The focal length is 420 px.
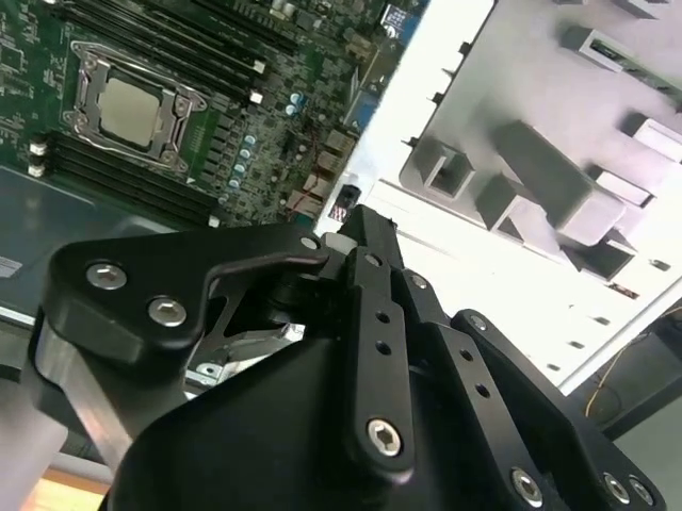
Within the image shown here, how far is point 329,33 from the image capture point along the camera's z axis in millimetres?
295

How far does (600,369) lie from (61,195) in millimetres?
1796

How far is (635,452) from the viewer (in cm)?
165.0

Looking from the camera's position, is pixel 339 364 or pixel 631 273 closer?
pixel 339 364

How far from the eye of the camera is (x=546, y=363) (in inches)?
19.05

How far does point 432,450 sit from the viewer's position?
75mm

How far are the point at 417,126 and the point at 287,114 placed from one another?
0.11m

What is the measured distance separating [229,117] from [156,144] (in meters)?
0.07

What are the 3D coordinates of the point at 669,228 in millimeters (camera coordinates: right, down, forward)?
(307, -22, 387)

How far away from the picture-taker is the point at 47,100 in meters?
0.33

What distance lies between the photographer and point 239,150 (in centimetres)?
34.3

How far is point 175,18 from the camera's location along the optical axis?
29.2 centimetres

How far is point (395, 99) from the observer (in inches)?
6.83

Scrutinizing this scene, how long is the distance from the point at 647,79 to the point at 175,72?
1.152ft

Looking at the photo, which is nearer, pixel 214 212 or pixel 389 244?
pixel 389 244

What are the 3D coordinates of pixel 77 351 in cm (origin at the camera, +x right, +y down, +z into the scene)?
(-4.4, 1.7, 7.1)

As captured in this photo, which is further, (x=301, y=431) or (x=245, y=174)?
(x=245, y=174)

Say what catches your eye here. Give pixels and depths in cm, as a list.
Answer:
- fixture (554, 169): 26.0 cm
